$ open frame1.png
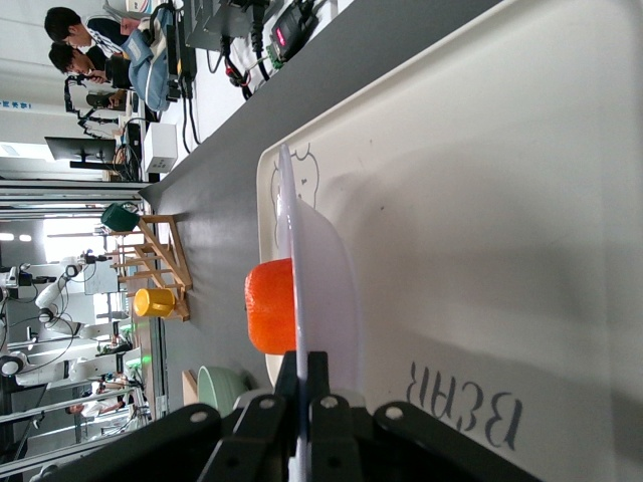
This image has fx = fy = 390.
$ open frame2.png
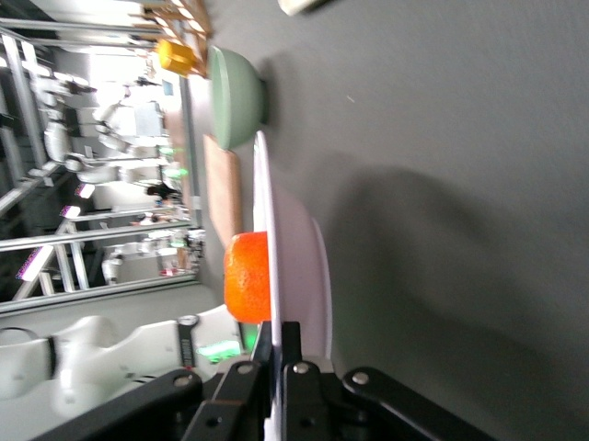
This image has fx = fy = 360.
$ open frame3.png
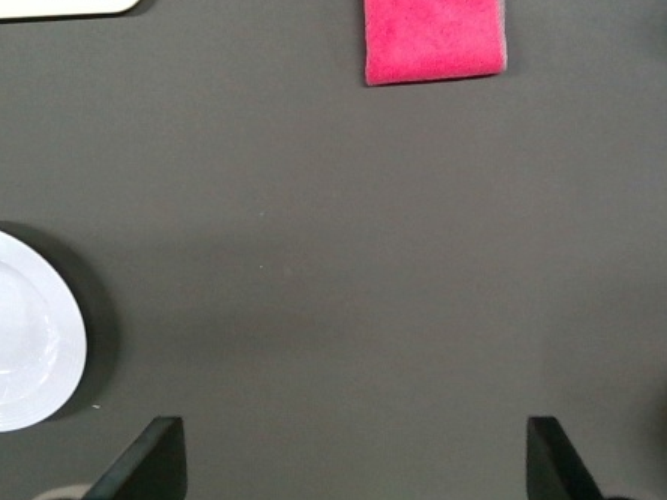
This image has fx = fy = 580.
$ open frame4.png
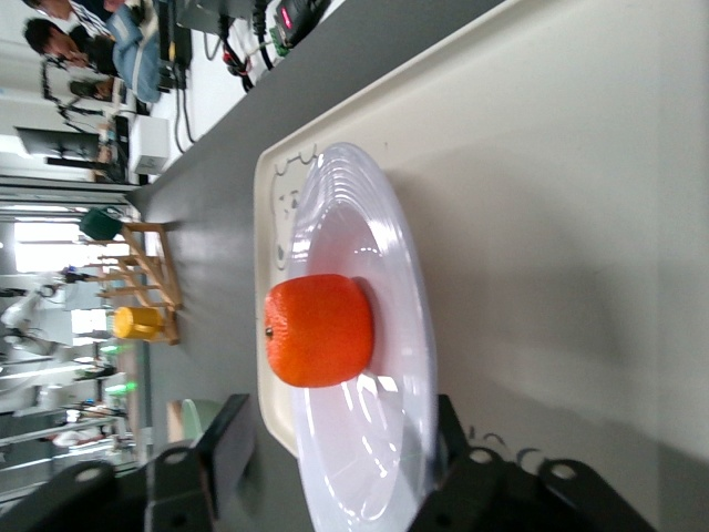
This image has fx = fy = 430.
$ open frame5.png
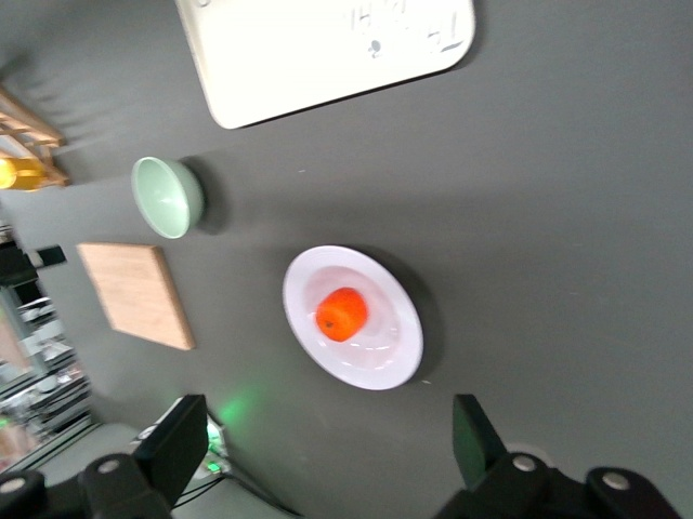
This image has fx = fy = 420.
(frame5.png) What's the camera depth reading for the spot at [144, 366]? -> About 110.7 cm.
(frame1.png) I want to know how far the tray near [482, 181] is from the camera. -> I'd estimate 19.8 cm.
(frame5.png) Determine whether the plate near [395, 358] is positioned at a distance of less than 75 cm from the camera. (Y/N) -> Y
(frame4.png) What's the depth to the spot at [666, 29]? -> I'd say 13.3 cm.
